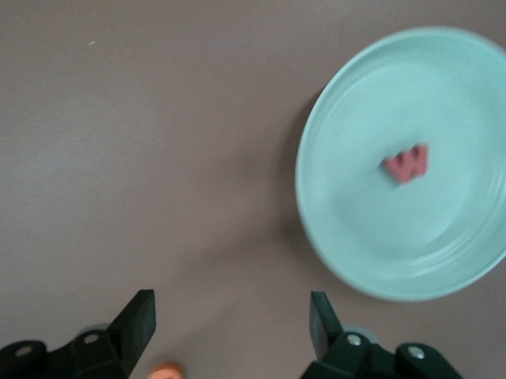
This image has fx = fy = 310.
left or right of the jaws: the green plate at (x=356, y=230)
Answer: My answer: right.
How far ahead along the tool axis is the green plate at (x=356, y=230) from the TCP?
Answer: 0.080 m forward.
